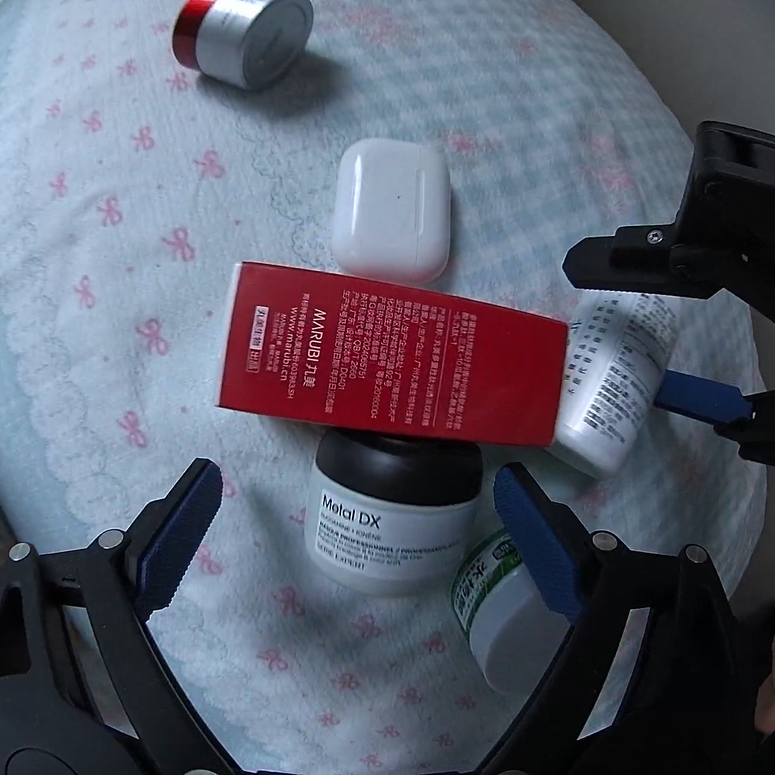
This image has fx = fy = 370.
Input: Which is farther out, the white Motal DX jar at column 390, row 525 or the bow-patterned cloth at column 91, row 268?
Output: bow-patterned cloth
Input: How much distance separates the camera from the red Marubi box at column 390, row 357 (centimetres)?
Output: 9.2
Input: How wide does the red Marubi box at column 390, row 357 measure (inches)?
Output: 1.5
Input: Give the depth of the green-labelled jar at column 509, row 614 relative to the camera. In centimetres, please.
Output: 9.0
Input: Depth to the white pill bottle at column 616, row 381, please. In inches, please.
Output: 3.9
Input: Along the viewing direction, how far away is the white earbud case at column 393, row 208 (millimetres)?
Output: 115
